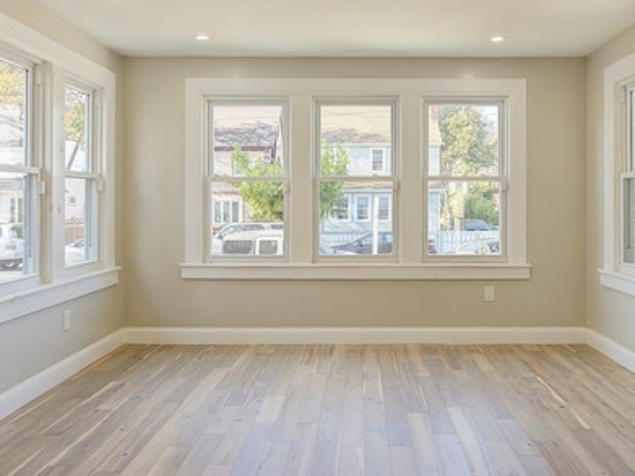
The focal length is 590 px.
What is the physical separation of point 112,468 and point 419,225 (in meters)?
3.11

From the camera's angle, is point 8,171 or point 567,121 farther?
point 567,121

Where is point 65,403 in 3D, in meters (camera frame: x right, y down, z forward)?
(-1.53, 1.00, 3.74)

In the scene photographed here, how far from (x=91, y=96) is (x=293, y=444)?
3.18 metres

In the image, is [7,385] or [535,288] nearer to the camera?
[7,385]

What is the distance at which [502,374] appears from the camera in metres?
4.15

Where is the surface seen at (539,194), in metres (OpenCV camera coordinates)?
(1.93, -0.38, 4.96)

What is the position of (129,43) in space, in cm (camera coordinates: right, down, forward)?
(-147, -153, 457)

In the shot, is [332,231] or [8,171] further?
[332,231]

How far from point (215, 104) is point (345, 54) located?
1.23 metres

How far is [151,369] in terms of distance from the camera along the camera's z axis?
14.5 feet

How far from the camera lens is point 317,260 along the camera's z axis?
16.9 ft

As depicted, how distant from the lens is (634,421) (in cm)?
328

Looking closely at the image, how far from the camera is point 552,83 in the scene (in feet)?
16.0

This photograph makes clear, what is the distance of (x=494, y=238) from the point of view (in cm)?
511

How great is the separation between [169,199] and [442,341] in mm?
2643

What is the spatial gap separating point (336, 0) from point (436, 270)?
246 centimetres

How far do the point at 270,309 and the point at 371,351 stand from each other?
942 millimetres

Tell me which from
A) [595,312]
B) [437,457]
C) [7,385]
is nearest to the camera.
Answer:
[437,457]

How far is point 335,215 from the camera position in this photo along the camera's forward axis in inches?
203

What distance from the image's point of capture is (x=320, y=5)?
3.57 metres

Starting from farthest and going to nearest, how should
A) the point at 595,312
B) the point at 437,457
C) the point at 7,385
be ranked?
1. the point at 595,312
2. the point at 7,385
3. the point at 437,457

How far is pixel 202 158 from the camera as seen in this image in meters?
5.09
